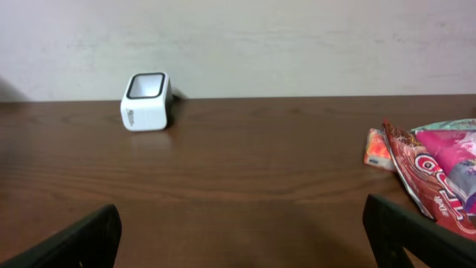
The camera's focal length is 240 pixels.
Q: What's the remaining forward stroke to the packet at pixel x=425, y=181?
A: 0.178 m
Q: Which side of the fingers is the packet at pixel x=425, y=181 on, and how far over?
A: Right by 0.237 m
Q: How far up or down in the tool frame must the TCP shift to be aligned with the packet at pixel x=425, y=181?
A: Down by 0.108 m
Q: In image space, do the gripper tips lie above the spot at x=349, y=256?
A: Yes
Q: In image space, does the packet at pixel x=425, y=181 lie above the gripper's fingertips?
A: Yes
